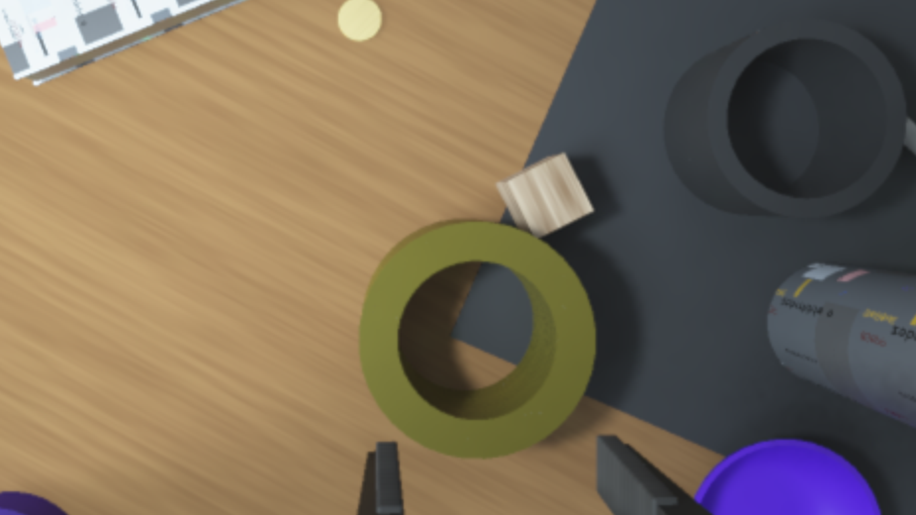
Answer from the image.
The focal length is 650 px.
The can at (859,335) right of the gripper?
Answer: yes
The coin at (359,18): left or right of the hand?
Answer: It's left for the coin at (359,18).
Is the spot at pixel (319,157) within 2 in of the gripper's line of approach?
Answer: no
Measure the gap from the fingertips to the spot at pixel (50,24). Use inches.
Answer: 12.5 in away.
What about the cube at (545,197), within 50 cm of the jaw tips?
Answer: yes
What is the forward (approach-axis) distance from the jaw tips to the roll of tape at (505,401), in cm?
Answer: 17.9 cm from the fingertips.
